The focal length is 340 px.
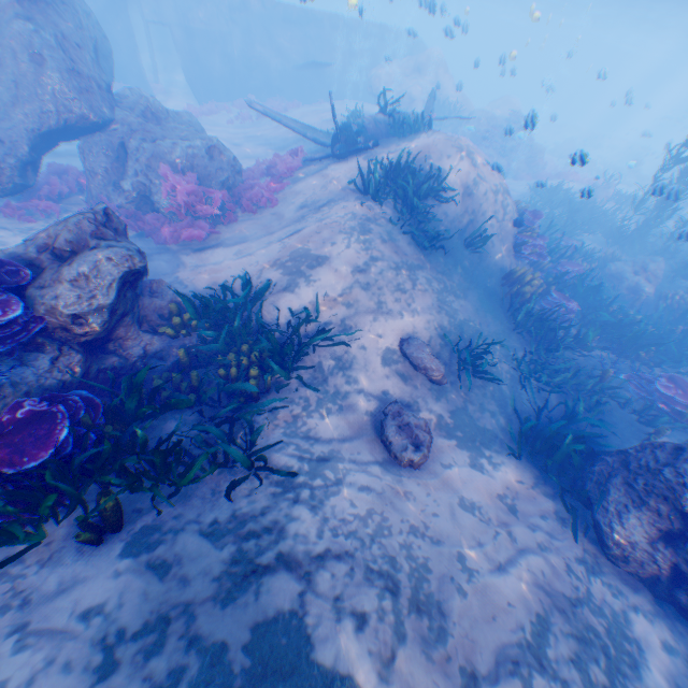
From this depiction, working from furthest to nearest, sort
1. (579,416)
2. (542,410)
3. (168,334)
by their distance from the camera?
1. (542,410)
2. (579,416)
3. (168,334)

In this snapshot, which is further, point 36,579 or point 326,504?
point 326,504

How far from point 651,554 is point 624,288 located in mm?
11723

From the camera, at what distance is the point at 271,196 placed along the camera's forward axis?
11227 mm

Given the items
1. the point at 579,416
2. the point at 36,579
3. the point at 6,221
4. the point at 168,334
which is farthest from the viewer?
the point at 6,221

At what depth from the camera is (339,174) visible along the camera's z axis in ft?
36.9

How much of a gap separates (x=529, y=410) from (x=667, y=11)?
50030 mm

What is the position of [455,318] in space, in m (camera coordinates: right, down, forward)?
(2.91, -0.66, 9.01)

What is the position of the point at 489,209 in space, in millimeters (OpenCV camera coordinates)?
(4688, -4342, 11070)

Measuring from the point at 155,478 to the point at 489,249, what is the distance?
1093cm

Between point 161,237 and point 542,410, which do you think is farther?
point 161,237

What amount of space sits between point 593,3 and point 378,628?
193ft

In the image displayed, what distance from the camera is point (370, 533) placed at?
4570 millimetres

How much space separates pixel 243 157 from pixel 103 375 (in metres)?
15.6

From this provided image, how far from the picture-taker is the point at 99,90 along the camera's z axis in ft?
36.2

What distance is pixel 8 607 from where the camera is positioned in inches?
126

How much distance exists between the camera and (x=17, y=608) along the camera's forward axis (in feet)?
10.5

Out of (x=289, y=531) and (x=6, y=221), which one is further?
(x=6, y=221)

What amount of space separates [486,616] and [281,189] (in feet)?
39.7

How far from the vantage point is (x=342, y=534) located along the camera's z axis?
14.5 feet

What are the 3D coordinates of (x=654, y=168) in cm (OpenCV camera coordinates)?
(3496, -1981, 3878)

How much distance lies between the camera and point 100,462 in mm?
4004

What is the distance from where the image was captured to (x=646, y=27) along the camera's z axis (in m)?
42.5
